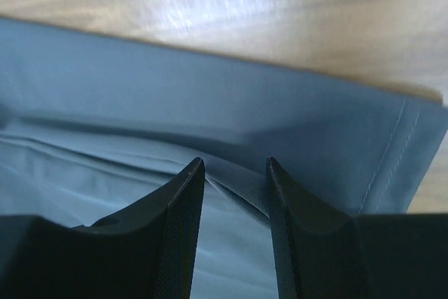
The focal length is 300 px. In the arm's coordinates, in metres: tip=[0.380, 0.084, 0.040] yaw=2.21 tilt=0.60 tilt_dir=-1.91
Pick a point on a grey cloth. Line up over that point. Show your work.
Grey cloth: at (105, 115)
Spot straight below the gripper: (250, 143)
Error right in the picture ≈ -0.103 m
Error up in the picture ≈ 0.006 m
Picture right, in the arm's axes = (cos(yaw), sin(yaw)) = (cos(2.21), sin(2.21)) = (-0.597, 0.803)
Picture up, in the arm's axes = (-sin(yaw), cos(yaw)) = (-0.803, -0.597)
Move = error right * picture right + error up * picture up = -0.103 * (-0.597, 0.803) + 0.006 * (-0.803, -0.597) = (0.057, -0.086) m
Goal = tip + move = (0.380, 0.084) + (0.057, -0.086) = (0.437, -0.002) m
Distance to move = sqrt(0.057^2 + (-0.086)^2) = 0.103 m
Already lined up (within 0.02 m)? 0.103 >= 0.02, so no
